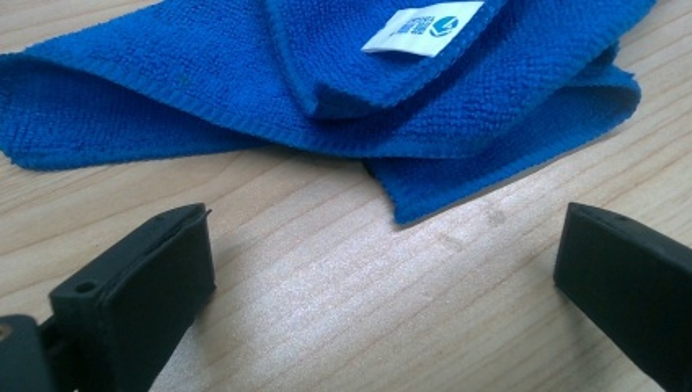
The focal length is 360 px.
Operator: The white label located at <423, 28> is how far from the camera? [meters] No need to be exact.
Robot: 0.10 m.
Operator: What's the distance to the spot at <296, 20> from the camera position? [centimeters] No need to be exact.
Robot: 12 cm.
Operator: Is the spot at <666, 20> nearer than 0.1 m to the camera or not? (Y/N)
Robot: N.
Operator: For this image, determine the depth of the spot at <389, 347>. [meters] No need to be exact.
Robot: 0.09 m.
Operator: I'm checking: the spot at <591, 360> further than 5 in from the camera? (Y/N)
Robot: N.
